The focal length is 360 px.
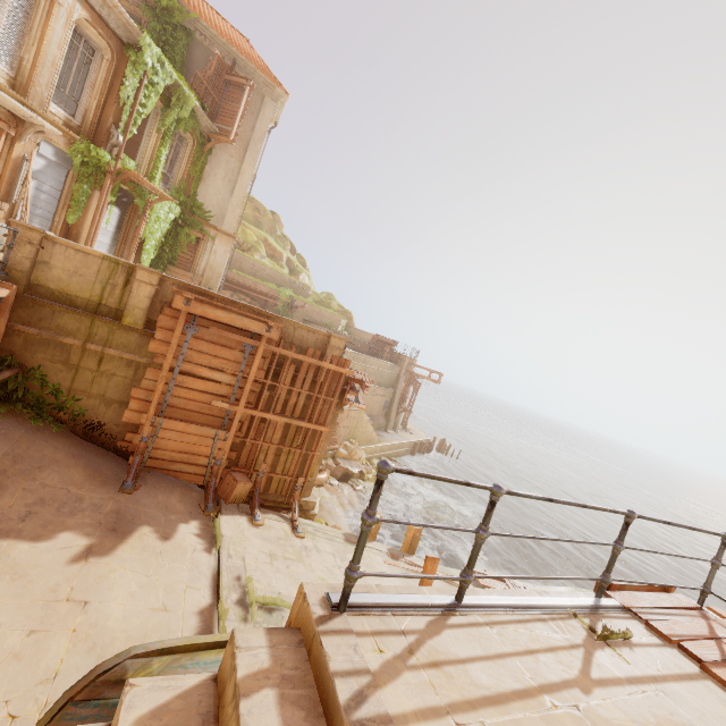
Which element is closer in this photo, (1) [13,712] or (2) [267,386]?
(1) [13,712]

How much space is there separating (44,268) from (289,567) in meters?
8.79

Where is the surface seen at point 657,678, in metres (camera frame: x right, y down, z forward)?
(2.29, 2.46, 2.82)

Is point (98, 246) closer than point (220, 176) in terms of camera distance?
Yes

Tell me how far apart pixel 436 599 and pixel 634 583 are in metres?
3.21

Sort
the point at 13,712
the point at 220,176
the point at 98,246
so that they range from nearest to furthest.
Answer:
the point at 13,712 → the point at 98,246 → the point at 220,176

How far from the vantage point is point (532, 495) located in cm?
300

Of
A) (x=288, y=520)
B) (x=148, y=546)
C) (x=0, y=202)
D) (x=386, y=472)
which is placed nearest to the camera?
(x=386, y=472)

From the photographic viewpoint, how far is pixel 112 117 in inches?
527

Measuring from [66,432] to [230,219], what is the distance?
15.4 m

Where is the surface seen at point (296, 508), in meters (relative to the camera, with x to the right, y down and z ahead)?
(-1.95, 4.29, 10.68)

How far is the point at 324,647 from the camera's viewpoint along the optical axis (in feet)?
6.70

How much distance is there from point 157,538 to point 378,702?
6863 millimetres

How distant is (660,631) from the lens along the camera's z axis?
3486 mm

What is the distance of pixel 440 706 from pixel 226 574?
21.1ft

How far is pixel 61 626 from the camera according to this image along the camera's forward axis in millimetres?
4875

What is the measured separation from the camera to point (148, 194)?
16297mm

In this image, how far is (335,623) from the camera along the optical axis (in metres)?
2.24

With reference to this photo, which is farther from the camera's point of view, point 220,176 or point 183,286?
point 220,176

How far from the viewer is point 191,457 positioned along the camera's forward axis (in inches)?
377

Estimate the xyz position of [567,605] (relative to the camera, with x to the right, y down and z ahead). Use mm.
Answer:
(1906, 2254, 3379)

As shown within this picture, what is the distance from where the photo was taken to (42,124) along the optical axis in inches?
434

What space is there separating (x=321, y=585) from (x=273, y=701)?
0.74m
